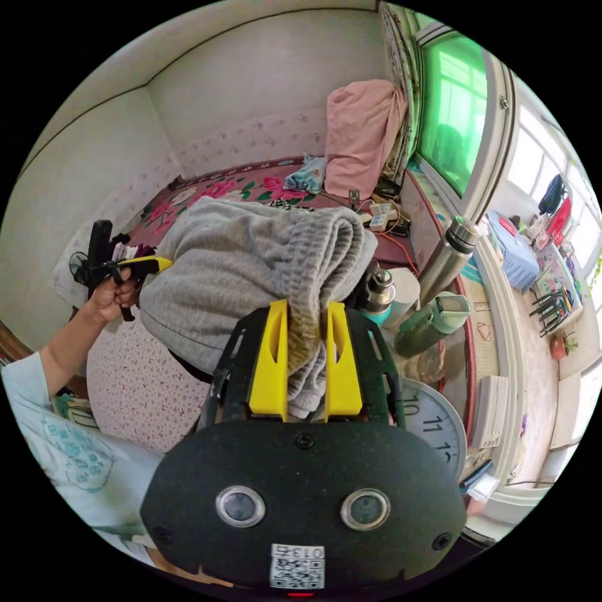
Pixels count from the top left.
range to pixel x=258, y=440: 1.7 inches
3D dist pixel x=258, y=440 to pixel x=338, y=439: 1.0 inches
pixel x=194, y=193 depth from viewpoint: 62.2 inches
